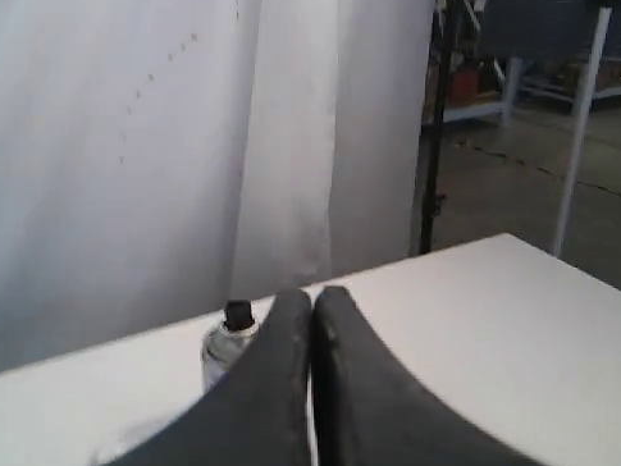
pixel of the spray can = (228, 347)
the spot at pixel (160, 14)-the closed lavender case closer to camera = Not in this picture
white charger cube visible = No
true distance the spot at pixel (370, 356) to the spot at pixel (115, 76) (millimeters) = 771
